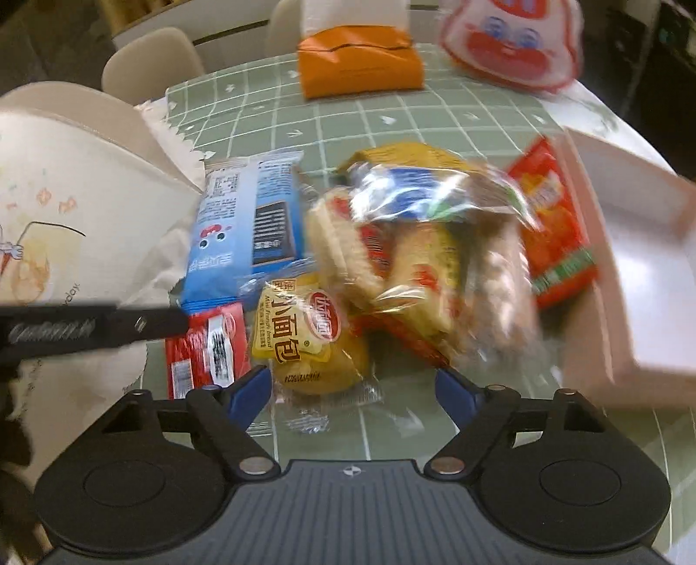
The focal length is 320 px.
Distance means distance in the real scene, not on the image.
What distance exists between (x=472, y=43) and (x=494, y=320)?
0.40 meters

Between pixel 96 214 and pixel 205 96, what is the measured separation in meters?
0.33

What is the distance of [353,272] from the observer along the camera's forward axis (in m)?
0.17

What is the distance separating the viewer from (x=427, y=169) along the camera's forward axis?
0.19 meters

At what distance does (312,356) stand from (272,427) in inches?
2.07

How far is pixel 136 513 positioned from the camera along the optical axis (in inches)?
1.40

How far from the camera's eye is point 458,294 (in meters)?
0.18

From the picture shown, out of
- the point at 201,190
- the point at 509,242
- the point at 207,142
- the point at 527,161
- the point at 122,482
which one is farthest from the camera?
the point at 207,142

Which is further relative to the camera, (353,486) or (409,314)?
(409,314)

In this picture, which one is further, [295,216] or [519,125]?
[519,125]

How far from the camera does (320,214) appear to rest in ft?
0.60

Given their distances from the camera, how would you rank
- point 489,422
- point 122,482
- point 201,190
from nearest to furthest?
point 122,482, point 489,422, point 201,190

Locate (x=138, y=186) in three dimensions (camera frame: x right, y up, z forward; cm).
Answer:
(-18.1, 9.0, 22.1)

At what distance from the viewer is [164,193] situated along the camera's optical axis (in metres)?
0.24

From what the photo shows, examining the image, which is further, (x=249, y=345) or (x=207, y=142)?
(x=207, y=142)

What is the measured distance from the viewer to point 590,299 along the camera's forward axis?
0.15 metres

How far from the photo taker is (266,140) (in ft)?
1.05

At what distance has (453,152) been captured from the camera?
0.28 meters

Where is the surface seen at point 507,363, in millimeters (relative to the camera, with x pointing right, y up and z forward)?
(94, -43, 177)

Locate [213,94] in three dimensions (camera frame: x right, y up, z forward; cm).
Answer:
(-21.8, 31.3, 40.7)

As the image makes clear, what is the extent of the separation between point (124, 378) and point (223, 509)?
21.8 cm

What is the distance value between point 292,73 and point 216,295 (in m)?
0.39

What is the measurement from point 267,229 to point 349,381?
4.98 inches
